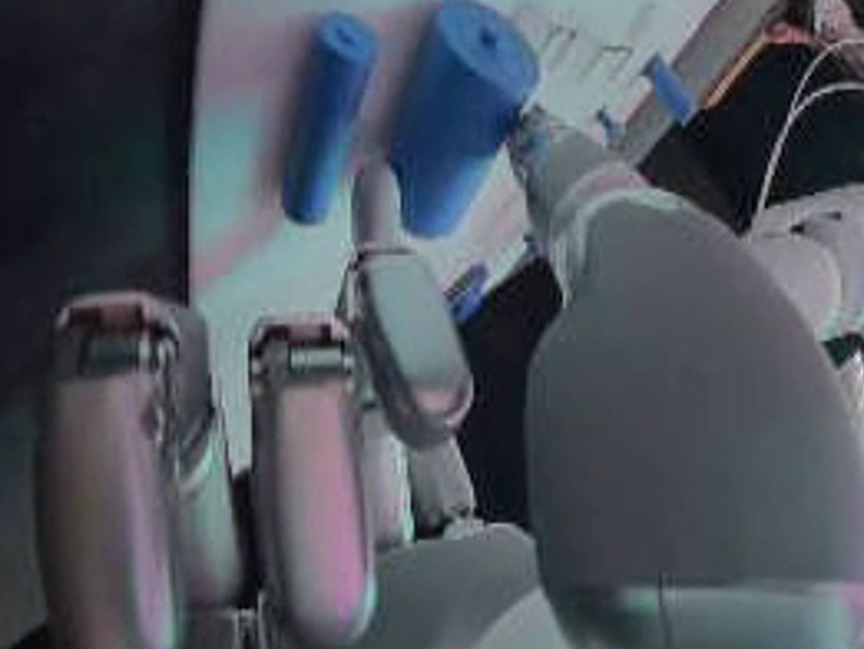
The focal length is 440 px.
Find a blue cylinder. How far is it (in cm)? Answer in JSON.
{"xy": [339, 67], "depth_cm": 8.9}
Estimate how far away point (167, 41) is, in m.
0.071
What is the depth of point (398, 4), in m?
0.108
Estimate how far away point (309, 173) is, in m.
0.109
